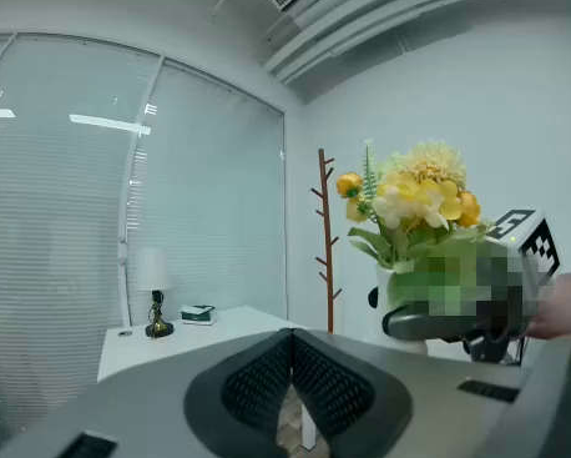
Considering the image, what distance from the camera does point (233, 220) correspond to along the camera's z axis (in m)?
1.14

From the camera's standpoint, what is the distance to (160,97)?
865 millimetres

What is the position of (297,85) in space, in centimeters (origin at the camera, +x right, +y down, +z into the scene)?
(11.9, -147.4, 167.0)

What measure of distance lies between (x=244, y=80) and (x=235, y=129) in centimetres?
48.4

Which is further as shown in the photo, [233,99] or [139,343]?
[233,99]

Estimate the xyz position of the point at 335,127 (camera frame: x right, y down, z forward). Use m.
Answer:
(0.410, -0.829, 1.412)

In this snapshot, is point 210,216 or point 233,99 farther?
point 233,99

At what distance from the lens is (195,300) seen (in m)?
0.92

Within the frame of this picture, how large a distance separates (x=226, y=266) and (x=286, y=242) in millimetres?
492

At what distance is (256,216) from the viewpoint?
4.101 ft

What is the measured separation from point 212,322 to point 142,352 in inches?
13.67

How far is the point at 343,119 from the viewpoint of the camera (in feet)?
4.50

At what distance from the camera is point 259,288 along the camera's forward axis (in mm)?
1207

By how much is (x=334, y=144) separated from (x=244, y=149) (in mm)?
700

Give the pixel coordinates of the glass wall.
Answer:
(50, 226)

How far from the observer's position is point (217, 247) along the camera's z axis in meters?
1.05

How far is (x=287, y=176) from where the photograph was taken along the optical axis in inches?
57.03

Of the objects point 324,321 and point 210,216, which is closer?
point 210,216
